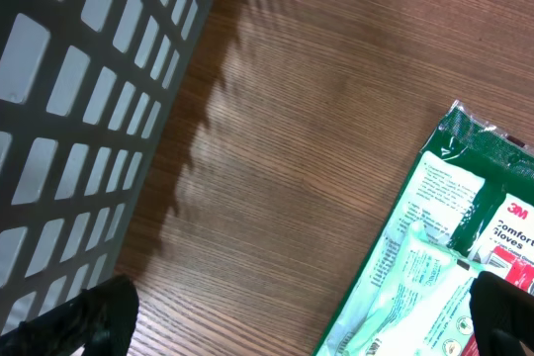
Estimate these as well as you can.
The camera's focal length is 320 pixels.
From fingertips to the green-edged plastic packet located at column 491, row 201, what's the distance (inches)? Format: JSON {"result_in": 8.6}
